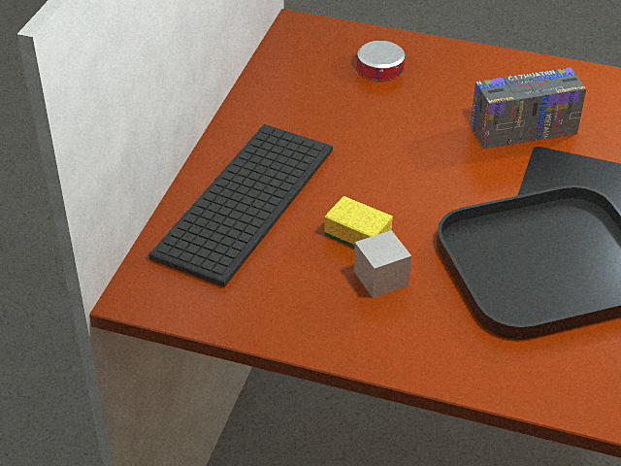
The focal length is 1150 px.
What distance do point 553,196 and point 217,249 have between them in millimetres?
535

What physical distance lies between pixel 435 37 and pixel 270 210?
1.935 feet

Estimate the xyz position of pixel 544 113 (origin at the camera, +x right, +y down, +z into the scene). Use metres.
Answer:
(0.387, -0.198, 1.904)

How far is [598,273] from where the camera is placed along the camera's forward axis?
170.1 centimetres

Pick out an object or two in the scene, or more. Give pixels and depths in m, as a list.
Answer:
- box [527, 107]: 1.886 m
- tray [537, 260]: 1.720 m

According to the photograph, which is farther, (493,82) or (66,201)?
(493,82)

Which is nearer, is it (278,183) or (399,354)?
(399,354)

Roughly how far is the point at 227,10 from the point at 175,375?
2.150ft

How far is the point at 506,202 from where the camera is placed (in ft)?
5.87

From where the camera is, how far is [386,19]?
3673mm

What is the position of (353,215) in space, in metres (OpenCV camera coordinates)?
(0.065, -0.027, 1.742)

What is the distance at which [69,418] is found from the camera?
8.201 feet

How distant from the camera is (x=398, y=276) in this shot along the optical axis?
166.4cm

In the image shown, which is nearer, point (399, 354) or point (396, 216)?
point (399, 354)

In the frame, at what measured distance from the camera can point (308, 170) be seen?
1860 millimetres

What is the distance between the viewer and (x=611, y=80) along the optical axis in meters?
2.07

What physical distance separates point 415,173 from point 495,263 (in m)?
0.24

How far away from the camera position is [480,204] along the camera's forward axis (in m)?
1.78
